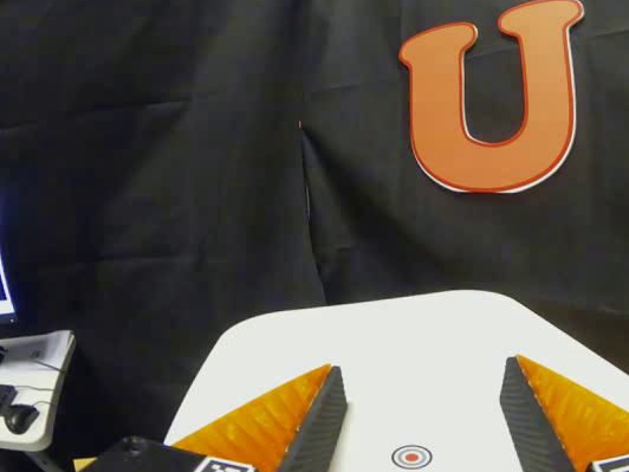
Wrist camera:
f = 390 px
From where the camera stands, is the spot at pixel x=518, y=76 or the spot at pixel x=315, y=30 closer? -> spot at pixel x=518, y=76
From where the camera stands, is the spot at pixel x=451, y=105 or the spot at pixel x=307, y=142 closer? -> spot at pixel x=451, y=105
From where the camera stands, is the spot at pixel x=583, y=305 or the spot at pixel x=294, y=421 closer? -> spot at pixel x=294, y=421
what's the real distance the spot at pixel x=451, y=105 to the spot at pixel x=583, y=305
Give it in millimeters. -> 363
